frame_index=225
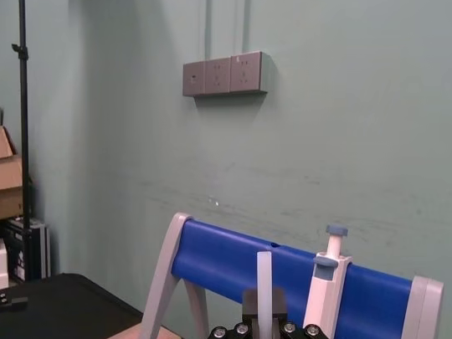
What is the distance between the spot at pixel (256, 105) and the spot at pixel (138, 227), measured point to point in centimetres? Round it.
63 centimeters

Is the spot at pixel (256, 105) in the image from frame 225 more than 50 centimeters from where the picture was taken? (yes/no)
yes

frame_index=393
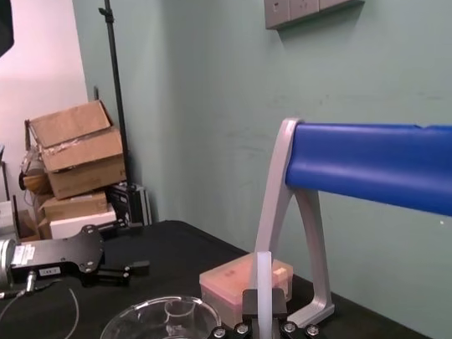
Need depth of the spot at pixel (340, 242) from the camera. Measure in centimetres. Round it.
80 centimeters

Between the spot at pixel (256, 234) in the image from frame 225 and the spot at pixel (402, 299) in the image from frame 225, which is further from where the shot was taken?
the spot at pixel (256, 234) in the image from frame 225

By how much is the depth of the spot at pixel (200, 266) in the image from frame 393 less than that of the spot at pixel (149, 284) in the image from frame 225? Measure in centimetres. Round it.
51 centimeters

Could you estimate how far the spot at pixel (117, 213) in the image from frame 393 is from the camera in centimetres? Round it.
184 centimeters

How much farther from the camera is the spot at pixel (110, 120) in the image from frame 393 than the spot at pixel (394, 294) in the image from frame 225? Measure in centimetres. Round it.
159 centimeters

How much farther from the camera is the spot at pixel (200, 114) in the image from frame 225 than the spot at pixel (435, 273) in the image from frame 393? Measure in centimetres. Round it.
31 centimeters

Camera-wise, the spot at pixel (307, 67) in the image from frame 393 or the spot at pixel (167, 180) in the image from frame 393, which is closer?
the spot at pixel (307, 67) in the image from frame 393

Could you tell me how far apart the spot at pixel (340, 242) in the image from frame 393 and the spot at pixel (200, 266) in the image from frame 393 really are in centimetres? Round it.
38 centimeters

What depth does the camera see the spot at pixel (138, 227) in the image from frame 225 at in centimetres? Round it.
116 centimeters

